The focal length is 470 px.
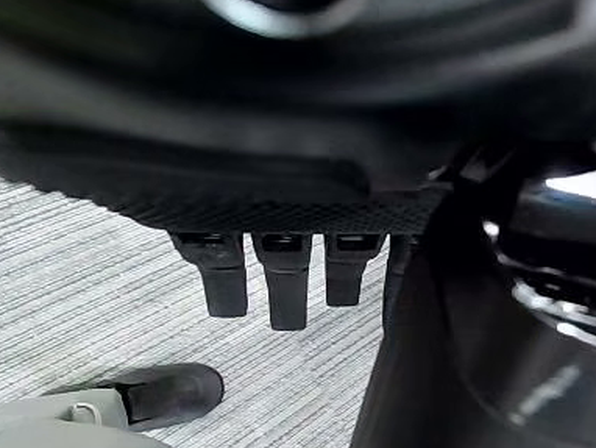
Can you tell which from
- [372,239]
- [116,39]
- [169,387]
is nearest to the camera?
[116,39]

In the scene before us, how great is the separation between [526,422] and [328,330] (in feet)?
2.095

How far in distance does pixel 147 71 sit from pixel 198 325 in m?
0.607

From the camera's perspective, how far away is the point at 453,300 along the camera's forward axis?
0.221ft

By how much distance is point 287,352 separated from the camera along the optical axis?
660mm

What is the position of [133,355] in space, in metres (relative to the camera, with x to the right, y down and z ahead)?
(-0.204, 0.165, 0.603)

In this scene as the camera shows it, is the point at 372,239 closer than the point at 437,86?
No

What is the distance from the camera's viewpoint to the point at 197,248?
0.390ft

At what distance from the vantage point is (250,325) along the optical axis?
0.651m

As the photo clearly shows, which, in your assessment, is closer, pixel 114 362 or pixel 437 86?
pixel 437 86

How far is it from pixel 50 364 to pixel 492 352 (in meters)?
0.623

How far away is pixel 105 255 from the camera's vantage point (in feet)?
2.031

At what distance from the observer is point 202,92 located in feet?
0.187

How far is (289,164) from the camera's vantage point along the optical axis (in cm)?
6.3

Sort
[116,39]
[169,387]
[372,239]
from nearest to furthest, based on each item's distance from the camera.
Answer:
[116,39]
[372,239]
[169,387]

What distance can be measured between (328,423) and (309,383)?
2.63 inches

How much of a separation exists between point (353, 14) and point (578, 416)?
57 millimetres

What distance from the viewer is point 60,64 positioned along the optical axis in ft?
0.183

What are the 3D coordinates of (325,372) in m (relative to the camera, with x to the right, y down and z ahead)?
(0.039, 0.217, 0.670)

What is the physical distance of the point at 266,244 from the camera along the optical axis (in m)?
0.129

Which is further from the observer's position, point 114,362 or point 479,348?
point 114,362

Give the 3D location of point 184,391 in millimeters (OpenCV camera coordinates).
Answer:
(-135, 200, 564)

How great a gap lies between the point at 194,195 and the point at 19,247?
0.609m
